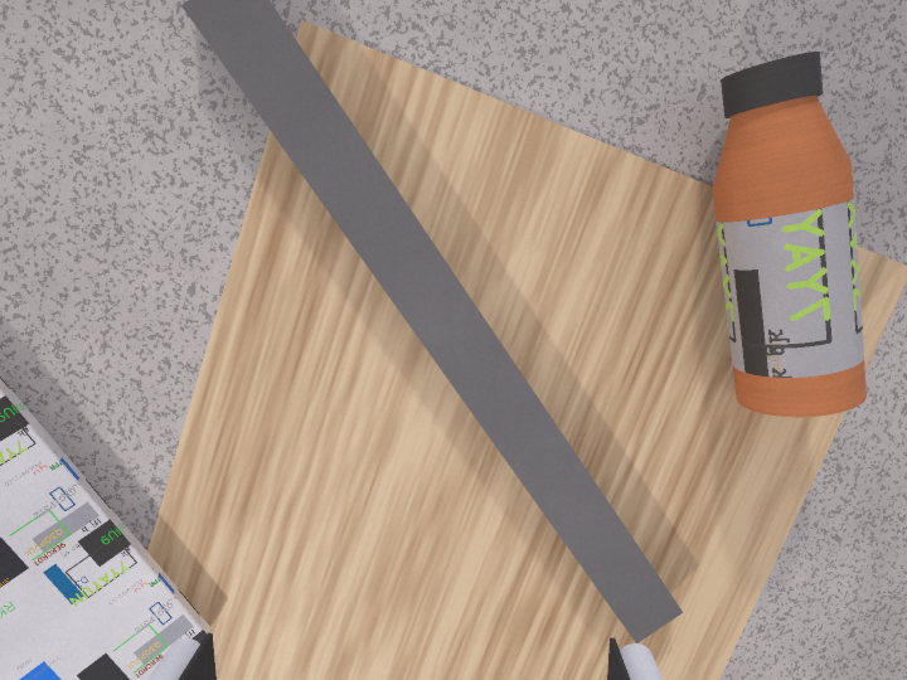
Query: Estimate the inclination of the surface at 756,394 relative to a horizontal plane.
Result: 74 deg
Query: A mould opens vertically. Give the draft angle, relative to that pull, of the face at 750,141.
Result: 27 deg
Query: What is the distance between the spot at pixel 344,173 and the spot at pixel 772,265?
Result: 149 millimetres
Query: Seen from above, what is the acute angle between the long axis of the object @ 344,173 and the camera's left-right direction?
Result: 56 deg
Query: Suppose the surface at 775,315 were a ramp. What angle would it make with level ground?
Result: 47 deg
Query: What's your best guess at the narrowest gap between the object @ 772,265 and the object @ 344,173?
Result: 64 millimetres
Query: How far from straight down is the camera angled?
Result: 13 deg
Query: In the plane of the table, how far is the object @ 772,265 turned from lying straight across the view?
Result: 78 deg
